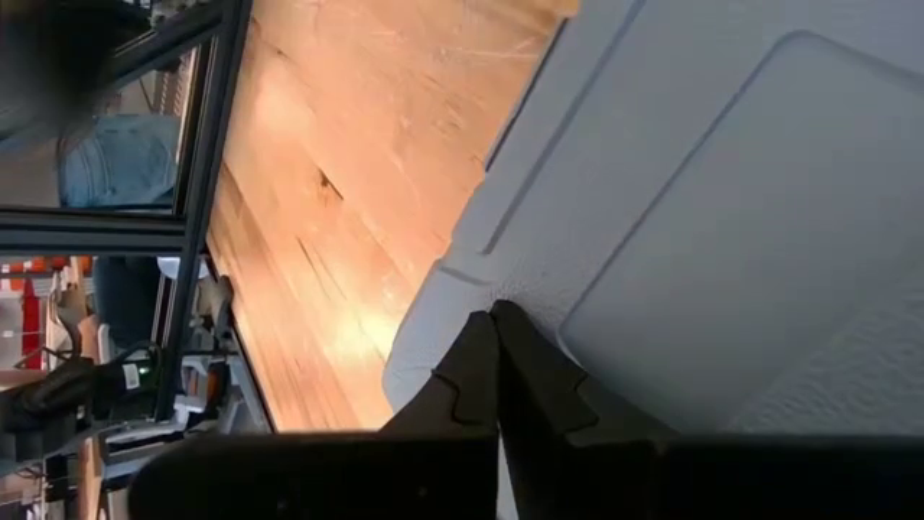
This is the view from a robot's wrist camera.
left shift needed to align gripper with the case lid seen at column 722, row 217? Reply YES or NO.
NO
